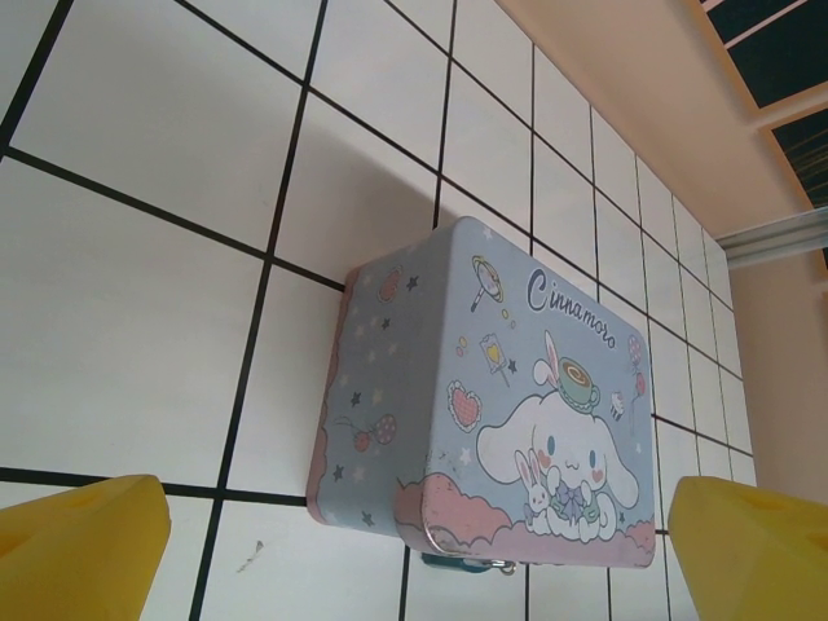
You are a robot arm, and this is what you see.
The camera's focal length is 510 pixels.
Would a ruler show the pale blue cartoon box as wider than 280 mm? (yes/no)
No
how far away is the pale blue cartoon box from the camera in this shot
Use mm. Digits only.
191
